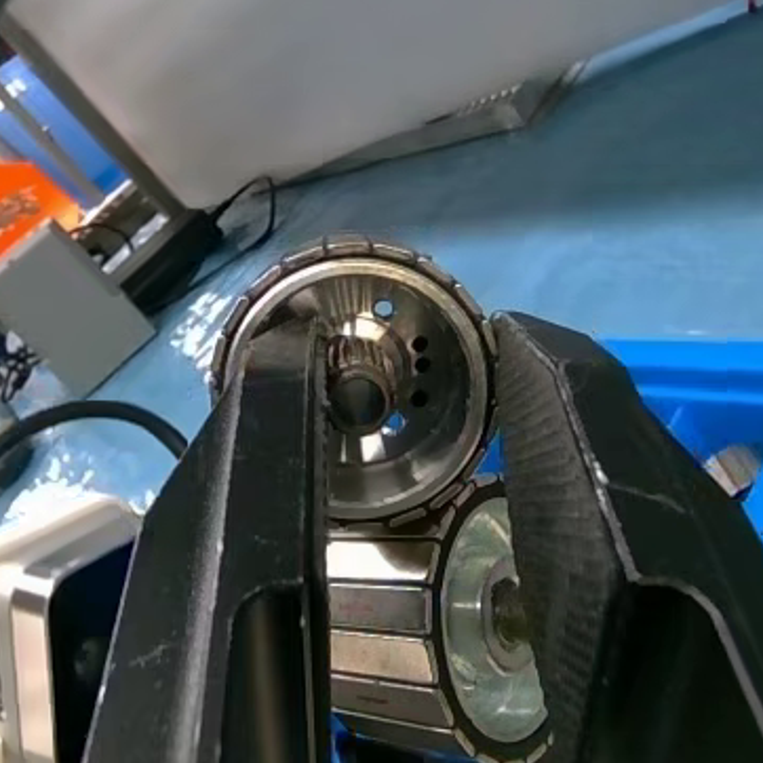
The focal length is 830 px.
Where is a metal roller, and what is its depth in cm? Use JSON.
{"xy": [409, 338], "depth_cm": 10.5}
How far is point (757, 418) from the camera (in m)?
0.28
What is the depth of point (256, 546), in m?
0.06
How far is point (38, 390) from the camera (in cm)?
102.5
